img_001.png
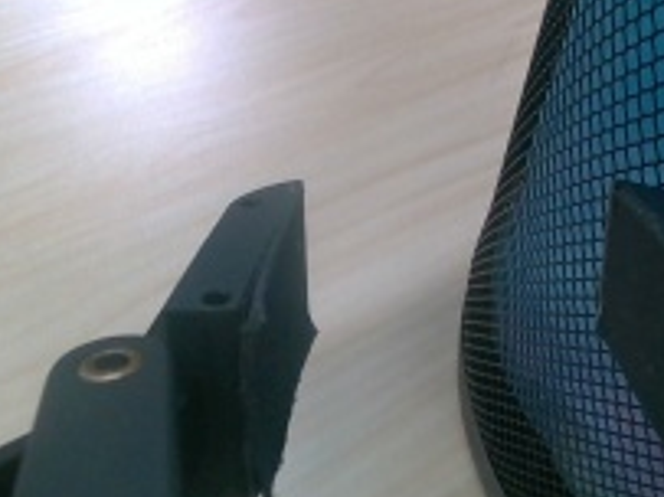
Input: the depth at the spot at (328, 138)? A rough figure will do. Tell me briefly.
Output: About 29 centimeters.
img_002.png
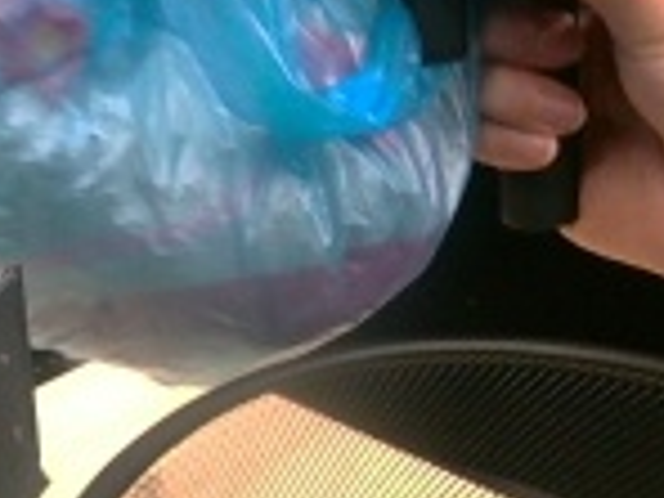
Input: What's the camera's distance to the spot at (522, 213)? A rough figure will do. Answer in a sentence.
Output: The depth is 30 centimeters.
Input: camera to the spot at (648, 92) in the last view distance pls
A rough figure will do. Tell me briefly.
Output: Looks like 25 centimeters.
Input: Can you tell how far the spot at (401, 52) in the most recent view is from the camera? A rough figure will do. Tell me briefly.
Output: Maybe 25 centimeters.
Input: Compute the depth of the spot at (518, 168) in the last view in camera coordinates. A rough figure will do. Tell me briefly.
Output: Looks like 30 centimeters.
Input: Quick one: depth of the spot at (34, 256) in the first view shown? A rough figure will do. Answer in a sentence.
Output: Its depth is about 24 centimeters.
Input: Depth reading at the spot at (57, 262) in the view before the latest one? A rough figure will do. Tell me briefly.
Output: Close to 24 centimeters.
